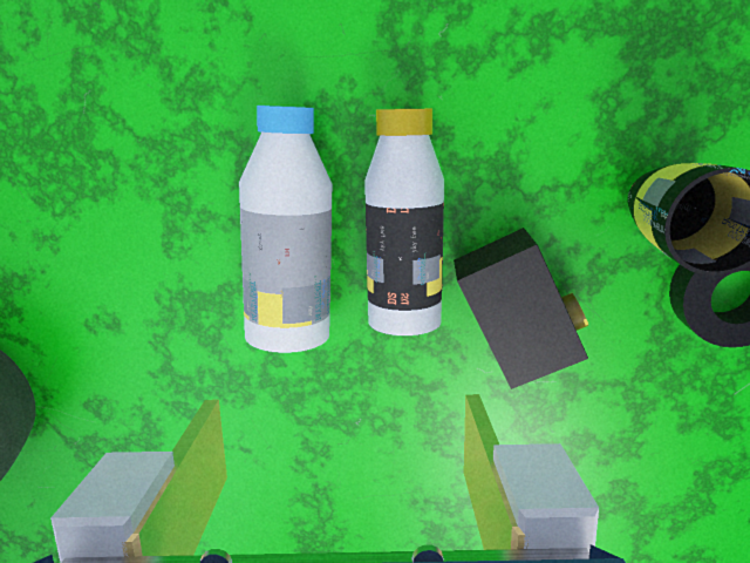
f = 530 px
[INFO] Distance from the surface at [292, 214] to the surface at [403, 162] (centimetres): 6.4 cm
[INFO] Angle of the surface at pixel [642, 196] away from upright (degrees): 6 deg
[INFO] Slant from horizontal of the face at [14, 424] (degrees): 77 deg
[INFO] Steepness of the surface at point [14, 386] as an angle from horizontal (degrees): 72 deg
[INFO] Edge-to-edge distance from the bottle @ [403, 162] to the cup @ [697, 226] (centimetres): 10.0 cm
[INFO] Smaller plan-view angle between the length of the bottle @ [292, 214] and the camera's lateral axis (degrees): 88 deg
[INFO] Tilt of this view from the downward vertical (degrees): 19 deg
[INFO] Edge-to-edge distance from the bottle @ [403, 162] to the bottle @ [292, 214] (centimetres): 1.9 cm
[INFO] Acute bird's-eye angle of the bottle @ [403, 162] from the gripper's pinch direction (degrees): 90 deg
